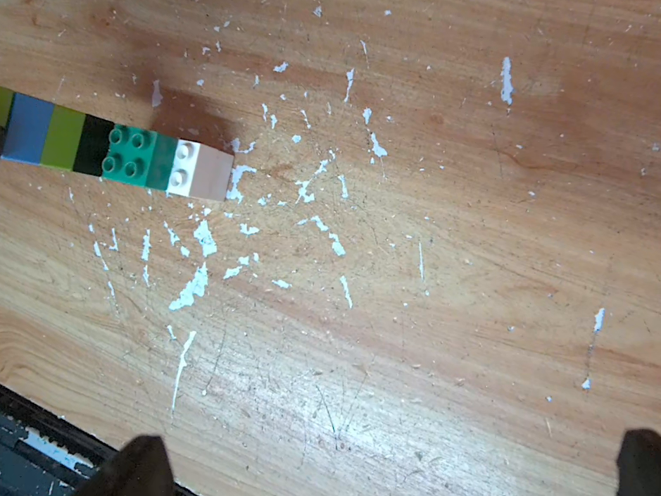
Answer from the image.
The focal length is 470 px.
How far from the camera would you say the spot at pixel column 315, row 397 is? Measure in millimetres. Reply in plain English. The camera is 314 millimetres from the spot at pixel column 315, row 397.
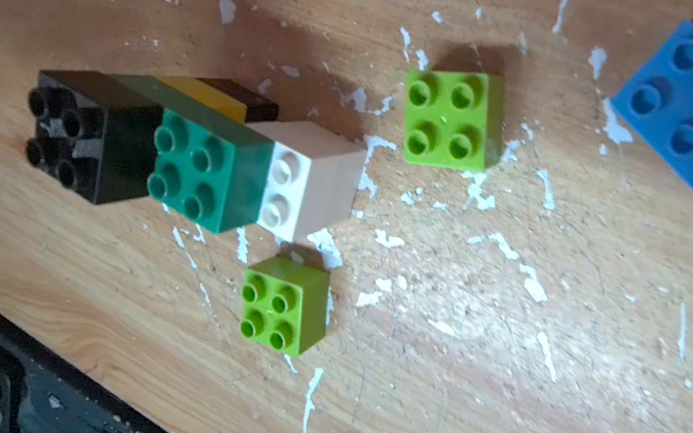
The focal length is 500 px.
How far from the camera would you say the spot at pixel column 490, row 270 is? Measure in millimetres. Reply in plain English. The camera is 195 millimetres from the spot at pixel column 490, row 270.
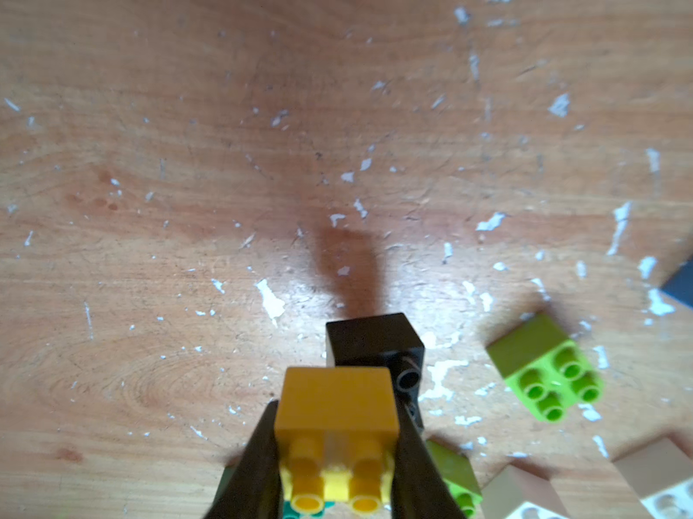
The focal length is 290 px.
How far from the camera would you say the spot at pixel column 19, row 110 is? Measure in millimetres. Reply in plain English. The camera is 104 millimetres from the spot at pixel column 19, row 110.
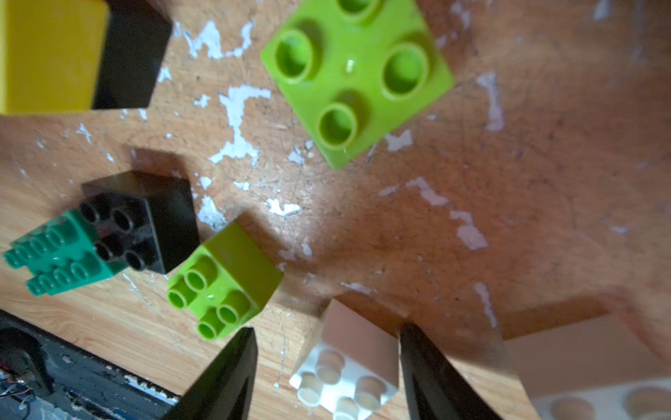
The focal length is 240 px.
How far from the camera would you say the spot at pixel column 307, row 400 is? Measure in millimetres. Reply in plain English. The camera is 89 millimetres from the spot at pixel column 307, row 400.
